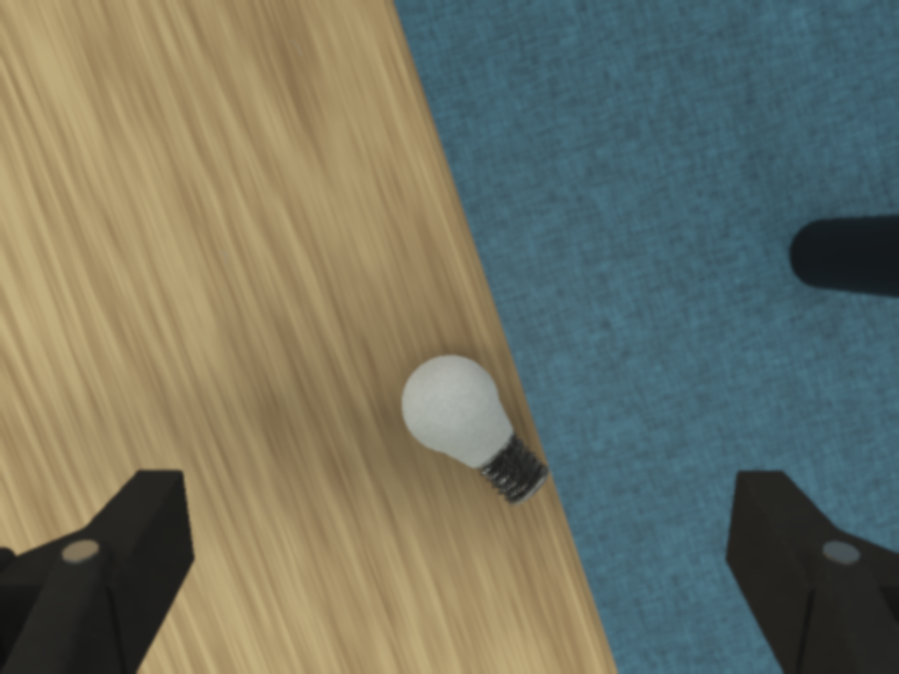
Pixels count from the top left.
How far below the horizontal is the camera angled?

83°

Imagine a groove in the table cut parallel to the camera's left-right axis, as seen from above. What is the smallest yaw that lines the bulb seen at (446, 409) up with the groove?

47°

